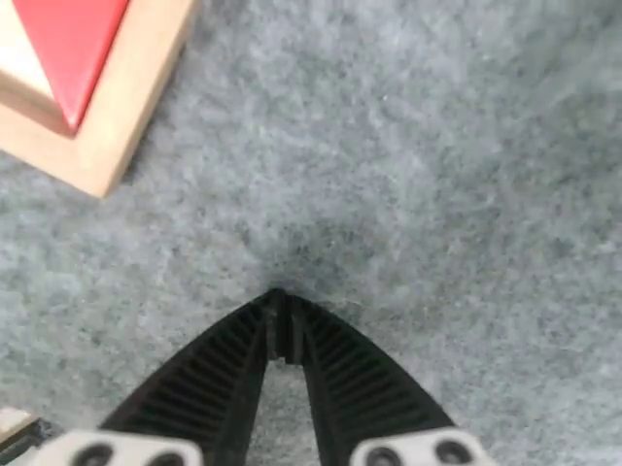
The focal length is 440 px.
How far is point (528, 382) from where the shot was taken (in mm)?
124

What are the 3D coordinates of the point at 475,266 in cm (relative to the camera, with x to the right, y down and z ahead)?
(3.9, 0.8, 11.0)

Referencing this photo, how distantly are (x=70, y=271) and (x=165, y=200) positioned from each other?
1.28 inches

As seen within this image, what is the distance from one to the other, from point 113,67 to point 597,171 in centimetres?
10.6

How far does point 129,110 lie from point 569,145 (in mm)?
94

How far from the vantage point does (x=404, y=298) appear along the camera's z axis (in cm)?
11.3

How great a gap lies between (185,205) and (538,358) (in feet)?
0.335

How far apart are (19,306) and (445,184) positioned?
4.44 inches

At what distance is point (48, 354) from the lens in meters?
0.121

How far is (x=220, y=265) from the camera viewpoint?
0.110 m

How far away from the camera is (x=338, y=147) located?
0.098 m

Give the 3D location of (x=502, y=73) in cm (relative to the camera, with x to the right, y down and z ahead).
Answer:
(3.8, -3.4, 9.2)

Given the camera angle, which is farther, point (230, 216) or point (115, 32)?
point (230, 216)

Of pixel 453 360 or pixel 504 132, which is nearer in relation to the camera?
pixel 504 132

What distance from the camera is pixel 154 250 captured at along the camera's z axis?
10.9 centimetres

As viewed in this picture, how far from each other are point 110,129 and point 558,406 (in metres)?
0.138

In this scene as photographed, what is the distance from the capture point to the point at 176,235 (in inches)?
4.21

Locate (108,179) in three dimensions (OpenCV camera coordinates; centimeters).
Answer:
(-4.5, -1.2, 9.4)

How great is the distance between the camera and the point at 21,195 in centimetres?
10.3

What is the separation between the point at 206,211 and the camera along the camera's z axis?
0.342ft

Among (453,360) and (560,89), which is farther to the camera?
(453,360)
